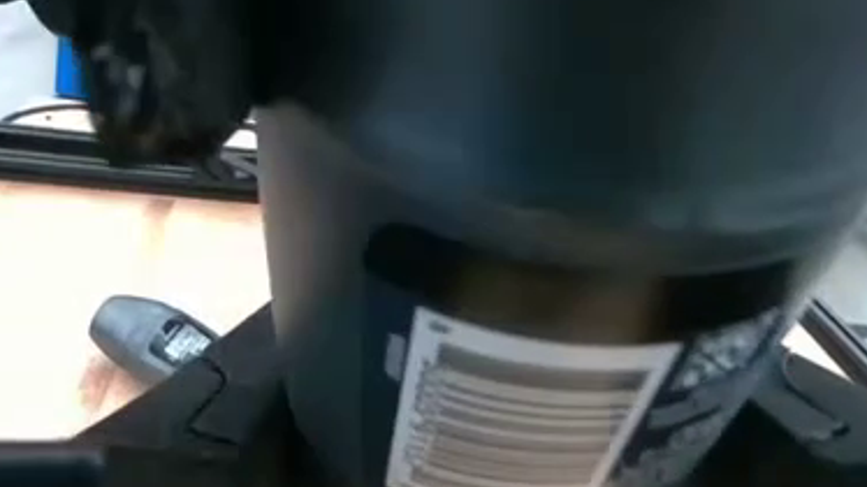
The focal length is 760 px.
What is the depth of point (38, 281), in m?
0.533
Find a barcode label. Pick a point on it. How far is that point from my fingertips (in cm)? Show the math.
Where the fingertips would meet: pixel (465, 293), depth ≈ 10.9 cm
Barcode label: pixel (518, 404), depth ≈ 5.8 cm
Ahead = object depth - fingertip depth = 5.8 - 10.9 = -5.1 cm
Right of the fingertips ≈ -0.1 cm
Down from the fingertips ≈ 0.0 cm
Distance = √(ahead² + right² + down²) = √((-5.1)² + (-0.1)² + 0.0²) = 5.1 cm
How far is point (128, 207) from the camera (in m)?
0.645
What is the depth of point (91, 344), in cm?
48.2
